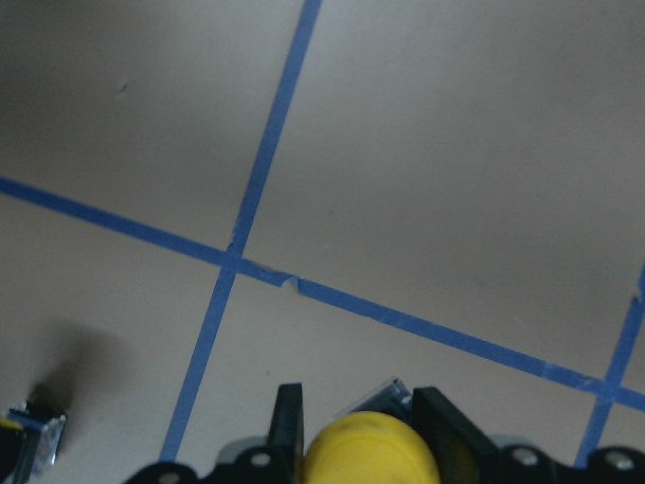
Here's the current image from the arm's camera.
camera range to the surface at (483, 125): 290 millimeters
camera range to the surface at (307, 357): 299 millimeters
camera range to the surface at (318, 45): 298 millimeters
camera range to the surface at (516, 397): 292 millimeters
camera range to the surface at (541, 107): 288 millimeters
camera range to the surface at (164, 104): 300 millimeters
